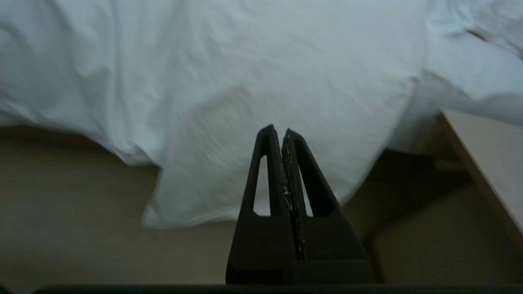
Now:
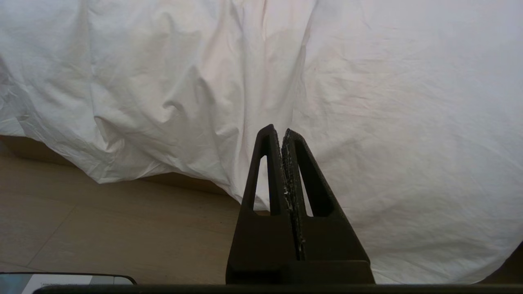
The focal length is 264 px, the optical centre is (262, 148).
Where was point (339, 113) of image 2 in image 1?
[228, 57]
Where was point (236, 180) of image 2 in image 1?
[112, 131]
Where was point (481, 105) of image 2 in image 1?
[351, 59]
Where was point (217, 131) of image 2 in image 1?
[80, 70]
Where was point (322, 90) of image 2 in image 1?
[210, 29]
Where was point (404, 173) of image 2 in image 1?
[288, 120]
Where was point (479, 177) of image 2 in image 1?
[345, 123]
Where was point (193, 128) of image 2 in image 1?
[43, 65]
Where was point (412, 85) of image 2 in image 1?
[297, 34]
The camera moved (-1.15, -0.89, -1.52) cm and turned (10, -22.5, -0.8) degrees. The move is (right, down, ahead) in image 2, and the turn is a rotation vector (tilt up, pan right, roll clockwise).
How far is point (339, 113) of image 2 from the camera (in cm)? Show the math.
Match in image 1: (228, 57)
Lens distortion: small
With the camera's turn undone = (228, 57) rotated by (-10, 22.5, 0.8) degrees = (334, 105)
Parallax in y = 105 - 113 = -8 px, too small to triangulate
Depth ~ 34.0 cm
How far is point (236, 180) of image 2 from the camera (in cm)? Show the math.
Match in image 1: (112, 131)
Lens distortion: small
With the camera's turn undone = (112, 131) rotated by (-10, 22.5, 0.8) degrees = (229, 176)
Parallax in x = 229 - 236 = -7 px, too small to triangulate
Depth ~ 41.9 cm
